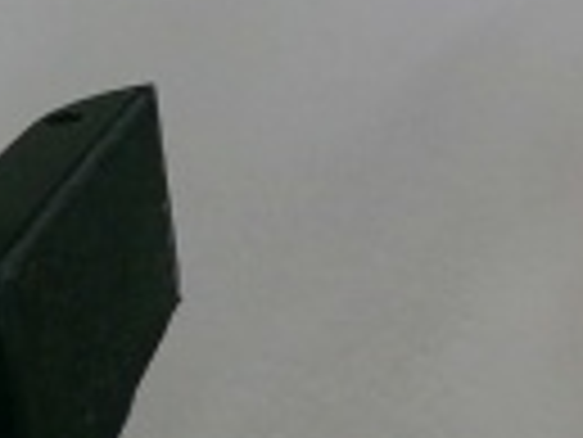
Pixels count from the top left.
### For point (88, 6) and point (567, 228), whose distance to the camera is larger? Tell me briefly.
I think point (88, 6).

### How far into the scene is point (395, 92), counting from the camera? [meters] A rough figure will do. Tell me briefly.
Its depth is about 0.23 meters.

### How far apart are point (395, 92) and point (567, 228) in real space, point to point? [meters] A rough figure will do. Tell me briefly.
roughly 0.05 meters

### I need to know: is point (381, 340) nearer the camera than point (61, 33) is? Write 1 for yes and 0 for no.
1

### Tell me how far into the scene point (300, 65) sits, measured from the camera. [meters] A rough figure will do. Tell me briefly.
Maybe 0.23 meters.

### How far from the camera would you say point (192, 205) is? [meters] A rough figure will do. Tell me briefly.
Point (192, 205) sits about 0.22 meters away.

